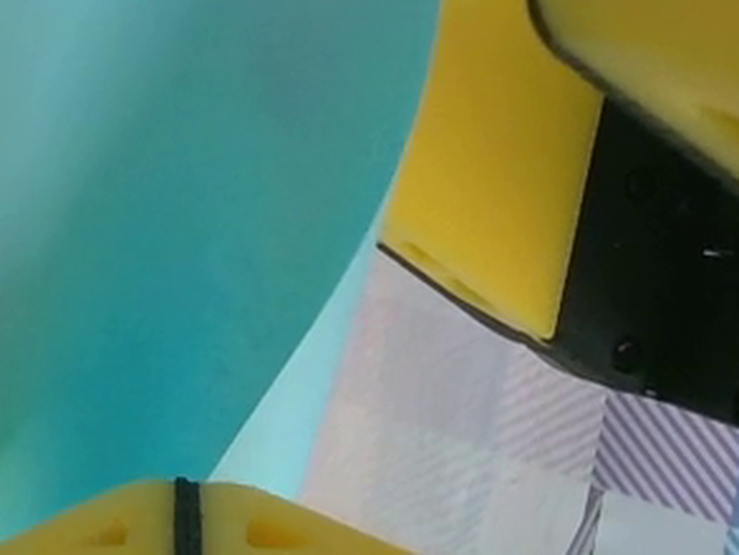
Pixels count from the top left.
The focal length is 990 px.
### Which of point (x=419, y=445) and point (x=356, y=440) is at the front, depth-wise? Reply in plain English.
Point (x=356, y=440) sits closer.

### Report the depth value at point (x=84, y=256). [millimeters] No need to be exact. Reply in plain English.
About 106 mm from the camera.

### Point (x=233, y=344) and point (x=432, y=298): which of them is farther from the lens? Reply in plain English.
The farther one is point (x=432, y=298).

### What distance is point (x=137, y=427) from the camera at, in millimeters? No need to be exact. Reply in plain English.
Point (x=137, y=427) sits about 112 mm away.

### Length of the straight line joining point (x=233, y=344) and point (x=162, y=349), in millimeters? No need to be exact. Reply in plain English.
Around 9 mm.

